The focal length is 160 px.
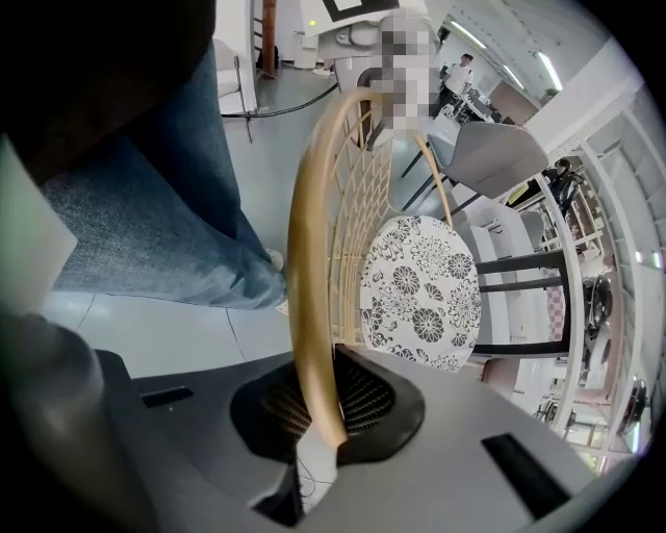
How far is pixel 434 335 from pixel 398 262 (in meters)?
0.22

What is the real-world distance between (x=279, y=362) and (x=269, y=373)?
0.43 inches

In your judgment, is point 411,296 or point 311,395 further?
point 411,296

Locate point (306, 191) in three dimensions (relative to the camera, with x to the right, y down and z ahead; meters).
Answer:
(-0.014, -0.039, 0.077)

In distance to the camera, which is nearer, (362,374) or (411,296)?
(362,374)

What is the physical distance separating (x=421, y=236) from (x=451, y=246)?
0.382ft

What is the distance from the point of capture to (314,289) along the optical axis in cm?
7.3

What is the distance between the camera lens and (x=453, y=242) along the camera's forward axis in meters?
0.41

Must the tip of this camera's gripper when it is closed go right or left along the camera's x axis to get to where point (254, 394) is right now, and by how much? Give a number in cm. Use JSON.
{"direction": "left", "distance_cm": 2.5}

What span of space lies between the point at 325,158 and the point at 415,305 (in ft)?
1.32

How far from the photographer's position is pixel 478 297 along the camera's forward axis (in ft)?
1.37

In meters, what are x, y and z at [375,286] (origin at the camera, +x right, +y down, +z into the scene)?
(0.096, 0.049, 0.352)

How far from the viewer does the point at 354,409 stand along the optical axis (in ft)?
0.24

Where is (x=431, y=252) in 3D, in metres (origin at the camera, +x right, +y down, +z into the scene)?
(0.287, -0.039, 0.417)

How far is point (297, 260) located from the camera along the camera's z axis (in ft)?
0.24

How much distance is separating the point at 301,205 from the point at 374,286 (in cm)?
30.7

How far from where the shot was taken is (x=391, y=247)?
384 mm

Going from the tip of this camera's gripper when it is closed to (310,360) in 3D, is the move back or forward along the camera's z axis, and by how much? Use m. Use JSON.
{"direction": "back", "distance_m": 0.036}

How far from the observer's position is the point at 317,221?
7.7cm

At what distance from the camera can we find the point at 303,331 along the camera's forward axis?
0.07 metres

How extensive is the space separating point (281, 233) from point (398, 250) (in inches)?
31.61

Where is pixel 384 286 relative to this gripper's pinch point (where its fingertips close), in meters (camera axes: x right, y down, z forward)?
(0.129, -0.003, 0.256)

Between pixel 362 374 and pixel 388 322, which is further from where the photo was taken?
pixel 388 322

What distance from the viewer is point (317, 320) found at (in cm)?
7.2

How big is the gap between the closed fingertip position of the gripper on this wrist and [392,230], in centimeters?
35.2
